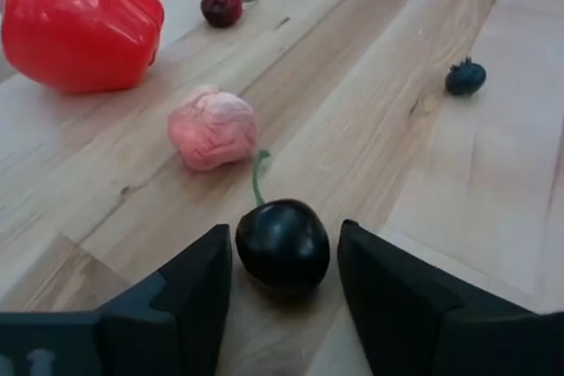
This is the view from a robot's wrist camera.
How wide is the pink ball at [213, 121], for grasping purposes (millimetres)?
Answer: I'd estimate 30mm.
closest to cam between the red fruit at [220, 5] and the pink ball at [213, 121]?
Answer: The nearer one is the pink ball.
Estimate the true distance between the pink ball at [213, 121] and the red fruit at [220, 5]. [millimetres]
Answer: Close to 104mm.
